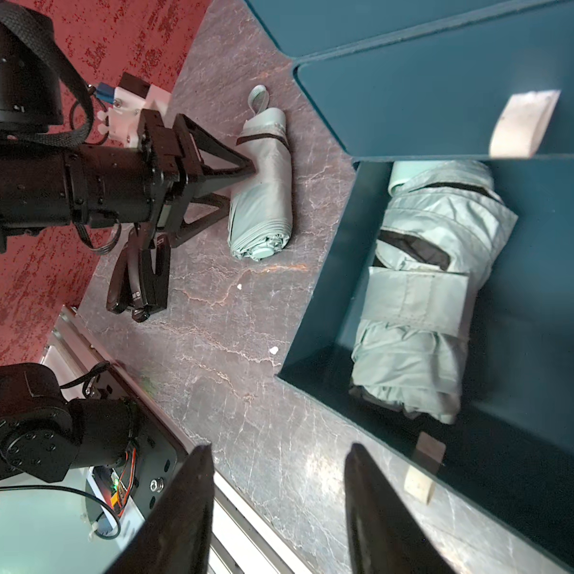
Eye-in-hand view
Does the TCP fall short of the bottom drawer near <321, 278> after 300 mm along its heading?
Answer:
No.
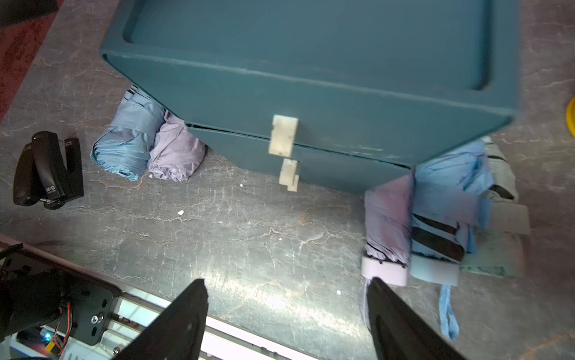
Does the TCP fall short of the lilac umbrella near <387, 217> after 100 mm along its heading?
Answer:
Yes.
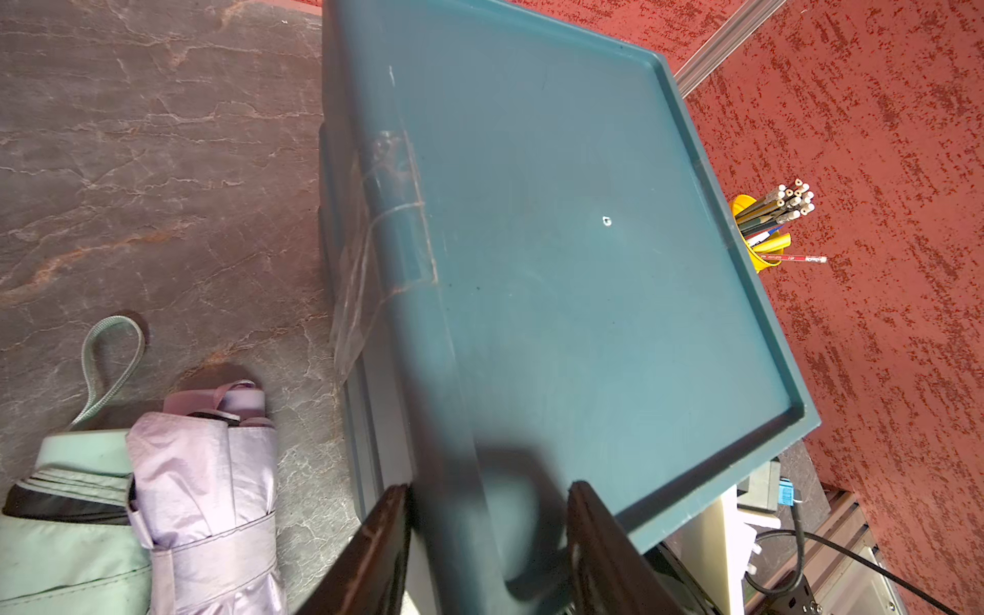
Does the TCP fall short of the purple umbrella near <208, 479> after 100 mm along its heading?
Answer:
No.
